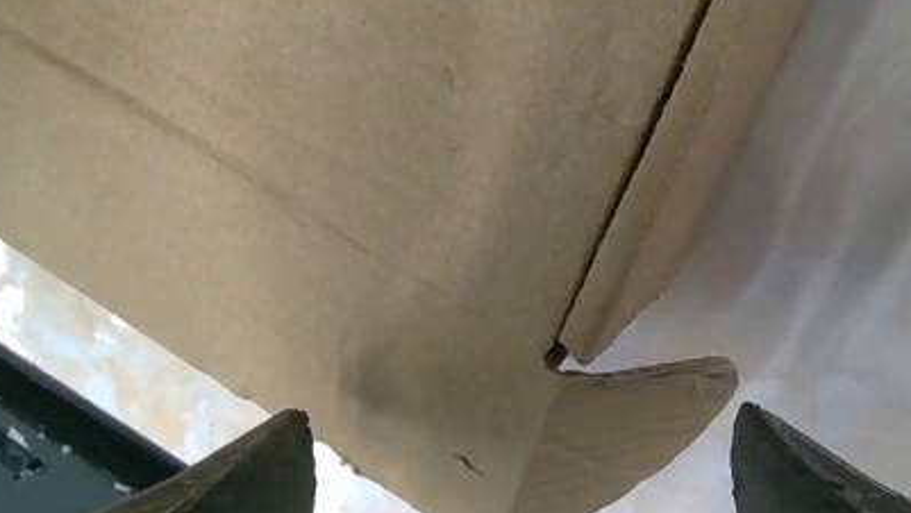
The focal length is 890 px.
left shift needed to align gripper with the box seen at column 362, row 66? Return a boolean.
true

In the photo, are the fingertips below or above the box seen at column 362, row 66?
In the photo, the fingertips are below the box seen at column 362, row 66.

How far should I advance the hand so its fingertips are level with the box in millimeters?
Around 27 mm forward.

